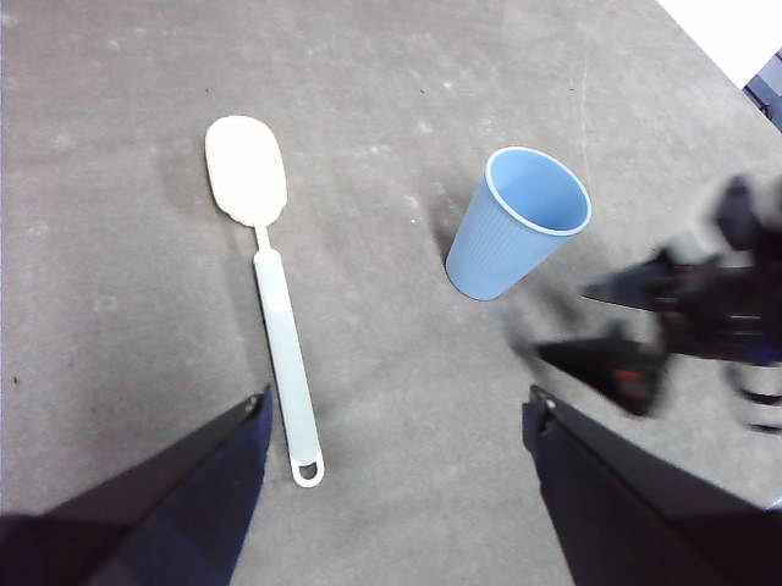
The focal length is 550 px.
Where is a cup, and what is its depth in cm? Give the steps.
Position in the image: (530, 204)
Edges: (445, 265), (566, 168)
Apparent span = √((566 - 445)² + (265 - 168)²) = 155 px
True span ≈ 12.1 cm
Depth = focal length × true span / apparent span = 550 × 12.1 / 155 = 42.9 cm
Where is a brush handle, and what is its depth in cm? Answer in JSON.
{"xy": [306, 454], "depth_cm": 34.3}
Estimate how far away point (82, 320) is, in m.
0.349
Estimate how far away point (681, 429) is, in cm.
46.4
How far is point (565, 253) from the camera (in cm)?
53.8
